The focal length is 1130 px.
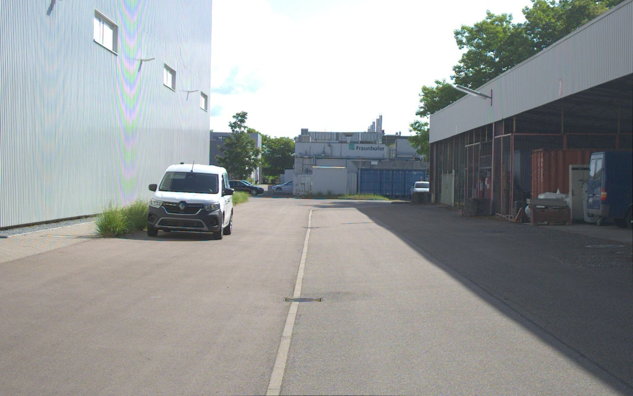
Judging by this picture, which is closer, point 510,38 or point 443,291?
point 443,291

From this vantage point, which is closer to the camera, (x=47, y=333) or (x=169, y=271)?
(x=47, y=333)

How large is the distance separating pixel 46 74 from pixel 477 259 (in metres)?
12.8

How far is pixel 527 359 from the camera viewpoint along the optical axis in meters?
9.49

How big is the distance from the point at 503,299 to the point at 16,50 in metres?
15.1

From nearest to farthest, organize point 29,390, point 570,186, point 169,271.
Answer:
point 29,390, point 169,271, point 570,186

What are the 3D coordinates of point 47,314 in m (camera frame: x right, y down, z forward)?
(-2.86, 1.28, 12.09)

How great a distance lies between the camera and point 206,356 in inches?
385

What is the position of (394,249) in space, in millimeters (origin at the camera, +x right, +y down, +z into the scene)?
(1736, 1208, 24618)

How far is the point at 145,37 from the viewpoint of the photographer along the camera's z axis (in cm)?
4362

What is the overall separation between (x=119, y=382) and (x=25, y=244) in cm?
1439

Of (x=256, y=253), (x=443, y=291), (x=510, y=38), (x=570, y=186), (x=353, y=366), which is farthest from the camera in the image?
(x=510, y=38)

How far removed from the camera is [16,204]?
84.7ft

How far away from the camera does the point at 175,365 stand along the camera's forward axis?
30.6ft

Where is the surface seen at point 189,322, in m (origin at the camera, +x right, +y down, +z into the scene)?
(-1.34, 1.37, 12.16)

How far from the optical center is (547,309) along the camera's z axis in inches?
520

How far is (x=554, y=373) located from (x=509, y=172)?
38.3 meters

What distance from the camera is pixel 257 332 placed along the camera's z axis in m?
11.5

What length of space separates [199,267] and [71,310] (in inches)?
260

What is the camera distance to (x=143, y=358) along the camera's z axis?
9.49 m

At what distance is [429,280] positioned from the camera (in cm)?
1719

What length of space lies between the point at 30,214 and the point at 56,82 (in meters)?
4.07

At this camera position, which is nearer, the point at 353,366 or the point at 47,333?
the point at 353,366
